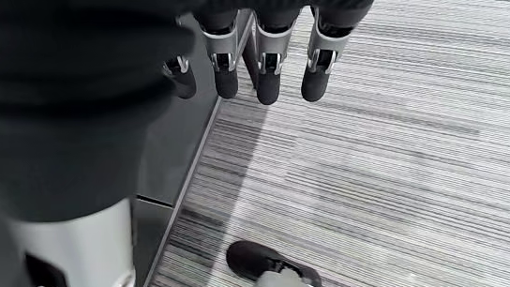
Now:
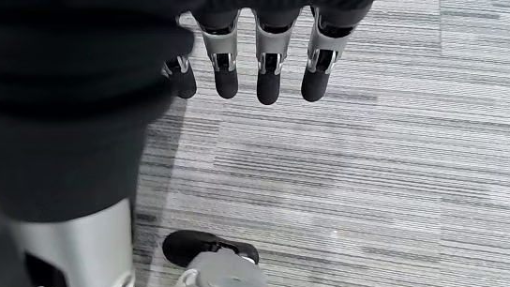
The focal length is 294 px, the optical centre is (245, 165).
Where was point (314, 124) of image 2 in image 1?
[400, 152]
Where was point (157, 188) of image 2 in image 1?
[227, 194]
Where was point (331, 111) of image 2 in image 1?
[422, 140]
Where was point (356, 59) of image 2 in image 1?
[458, 87]
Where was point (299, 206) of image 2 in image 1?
[373, 239]
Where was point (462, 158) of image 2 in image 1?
out of view
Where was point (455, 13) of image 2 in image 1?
out of view
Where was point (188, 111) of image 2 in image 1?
[266, 123]
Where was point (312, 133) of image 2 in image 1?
[397, 162]
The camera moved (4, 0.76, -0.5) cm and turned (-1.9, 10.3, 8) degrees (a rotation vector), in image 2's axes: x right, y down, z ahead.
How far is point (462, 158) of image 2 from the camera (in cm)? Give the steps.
Same point in image 1: out of view, so can't triangulate
Depth ≈ 57.7 cm
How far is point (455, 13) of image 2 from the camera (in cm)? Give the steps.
Same point in image 1: out of view, so can't triangulate
Depth ≈ 65.2 cm
